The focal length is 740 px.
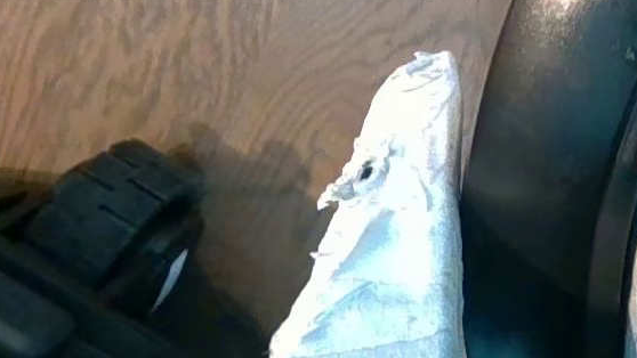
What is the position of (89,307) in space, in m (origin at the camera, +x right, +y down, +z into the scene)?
(-0.113, 0.064, 0.411)

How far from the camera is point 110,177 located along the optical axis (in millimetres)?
490

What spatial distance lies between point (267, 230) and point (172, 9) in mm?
174

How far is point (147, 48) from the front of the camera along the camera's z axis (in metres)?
0.554

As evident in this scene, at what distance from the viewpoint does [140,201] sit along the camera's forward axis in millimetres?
485

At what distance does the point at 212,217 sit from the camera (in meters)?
0.586

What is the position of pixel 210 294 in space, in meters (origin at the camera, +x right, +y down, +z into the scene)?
(-0.079, 0.088, 0.603)

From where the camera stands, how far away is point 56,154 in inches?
24.20

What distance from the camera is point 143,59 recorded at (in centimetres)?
55.8

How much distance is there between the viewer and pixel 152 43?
1.807ft

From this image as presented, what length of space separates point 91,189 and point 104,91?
0.400ft

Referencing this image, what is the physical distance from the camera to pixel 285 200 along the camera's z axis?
559mm

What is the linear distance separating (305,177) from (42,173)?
0.710 ft

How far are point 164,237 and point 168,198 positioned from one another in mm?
26

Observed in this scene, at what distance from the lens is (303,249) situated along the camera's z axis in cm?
57.0

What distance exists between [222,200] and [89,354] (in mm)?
202

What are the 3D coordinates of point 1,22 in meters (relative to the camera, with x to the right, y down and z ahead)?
(-0.229, -0.117, 0.589)
